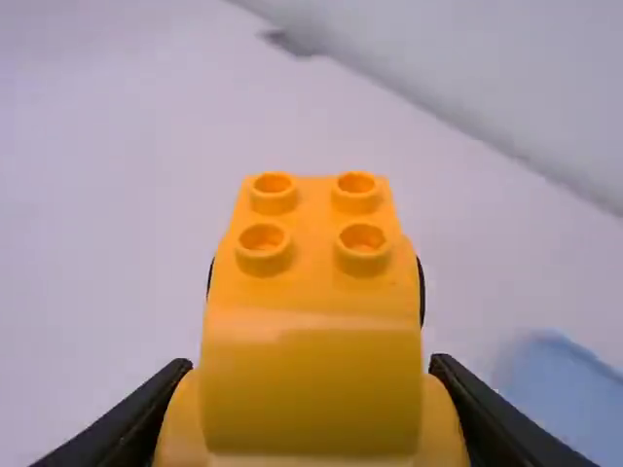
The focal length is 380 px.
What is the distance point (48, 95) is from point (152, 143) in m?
0.117

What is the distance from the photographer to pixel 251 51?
42.6 cm

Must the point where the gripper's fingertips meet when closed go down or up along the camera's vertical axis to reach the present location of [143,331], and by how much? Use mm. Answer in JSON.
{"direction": "down", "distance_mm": 25}

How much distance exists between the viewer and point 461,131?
1.284 ft

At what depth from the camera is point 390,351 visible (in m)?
0.062

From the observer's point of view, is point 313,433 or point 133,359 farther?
point 133,359

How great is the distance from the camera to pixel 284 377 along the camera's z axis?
6.2cm

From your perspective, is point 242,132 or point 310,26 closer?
point 242,132

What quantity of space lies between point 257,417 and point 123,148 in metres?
0.323

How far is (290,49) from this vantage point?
43.8cm

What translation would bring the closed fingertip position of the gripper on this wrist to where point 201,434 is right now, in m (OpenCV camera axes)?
(-0.020, -0.001, -0.029)

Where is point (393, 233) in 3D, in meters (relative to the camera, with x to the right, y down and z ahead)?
(0.016, -0.001, 0.076)

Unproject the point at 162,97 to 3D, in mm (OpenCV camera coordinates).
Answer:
(-145, -136, 366)

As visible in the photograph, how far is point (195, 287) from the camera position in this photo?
26.4 centimetres

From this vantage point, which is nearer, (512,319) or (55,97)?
(512,319)

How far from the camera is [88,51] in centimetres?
39.2

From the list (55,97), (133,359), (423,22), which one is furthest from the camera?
(423,22)

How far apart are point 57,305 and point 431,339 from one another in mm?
250

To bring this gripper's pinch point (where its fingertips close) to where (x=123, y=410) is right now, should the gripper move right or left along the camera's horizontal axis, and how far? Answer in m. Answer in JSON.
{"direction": "left", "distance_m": 0.034}

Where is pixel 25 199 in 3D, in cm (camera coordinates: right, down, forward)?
(-21.8, -2.9, 28.7)

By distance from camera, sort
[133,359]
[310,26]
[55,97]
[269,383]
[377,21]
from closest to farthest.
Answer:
[269,383] → [133,359] → [55,97] → [377,21] → [310,26]

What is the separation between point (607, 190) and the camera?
1.210 feet

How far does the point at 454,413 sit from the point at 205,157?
0.991 feet

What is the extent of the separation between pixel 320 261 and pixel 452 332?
0.225 meters

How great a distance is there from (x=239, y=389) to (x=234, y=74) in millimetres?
396

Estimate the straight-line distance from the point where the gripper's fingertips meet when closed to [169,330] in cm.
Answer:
17.9

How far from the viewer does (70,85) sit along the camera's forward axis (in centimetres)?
36.1
